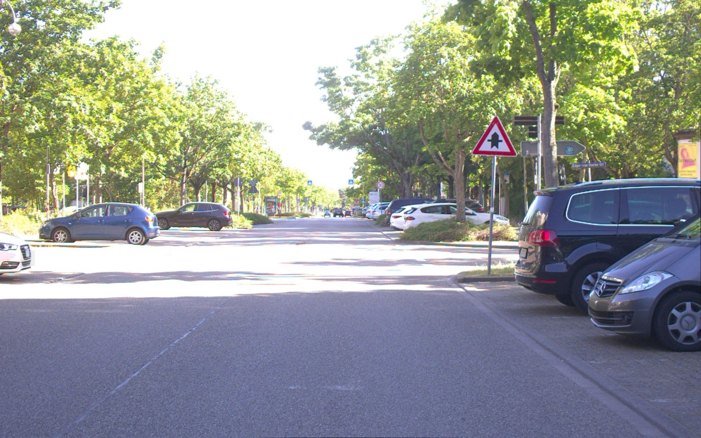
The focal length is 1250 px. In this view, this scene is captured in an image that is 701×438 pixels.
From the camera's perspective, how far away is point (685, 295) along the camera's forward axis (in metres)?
12.5

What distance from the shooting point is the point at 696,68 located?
163ft

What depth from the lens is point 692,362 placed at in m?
11.7

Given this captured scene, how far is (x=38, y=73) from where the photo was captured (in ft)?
146

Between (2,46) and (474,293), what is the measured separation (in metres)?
22.0

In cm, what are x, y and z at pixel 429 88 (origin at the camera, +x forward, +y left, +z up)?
(4427, -289, 445)

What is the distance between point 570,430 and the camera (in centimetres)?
850

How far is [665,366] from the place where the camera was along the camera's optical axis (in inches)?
456

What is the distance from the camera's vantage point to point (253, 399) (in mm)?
9599

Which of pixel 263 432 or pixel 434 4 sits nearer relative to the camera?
pixel 263 432

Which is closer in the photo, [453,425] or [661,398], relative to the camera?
[453,425]

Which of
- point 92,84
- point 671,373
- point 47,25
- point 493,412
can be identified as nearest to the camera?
point 493,412

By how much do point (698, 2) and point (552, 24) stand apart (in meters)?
23.6

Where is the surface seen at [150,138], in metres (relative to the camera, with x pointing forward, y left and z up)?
(60.83, 9.62, 3.68)

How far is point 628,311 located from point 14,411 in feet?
20.6

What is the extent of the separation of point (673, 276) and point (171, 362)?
493 cm

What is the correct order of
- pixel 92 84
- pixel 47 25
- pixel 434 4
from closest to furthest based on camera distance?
pixel 47 25 < pixel 434 4 < pixel 92 84

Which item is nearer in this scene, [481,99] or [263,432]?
[263,432]

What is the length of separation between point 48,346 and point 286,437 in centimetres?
557

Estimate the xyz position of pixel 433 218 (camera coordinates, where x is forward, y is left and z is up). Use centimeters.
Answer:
(5048, -342, -17)

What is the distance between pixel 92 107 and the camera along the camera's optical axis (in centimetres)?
4362

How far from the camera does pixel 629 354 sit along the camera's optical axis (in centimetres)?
1245

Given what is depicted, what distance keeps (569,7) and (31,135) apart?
28990mm
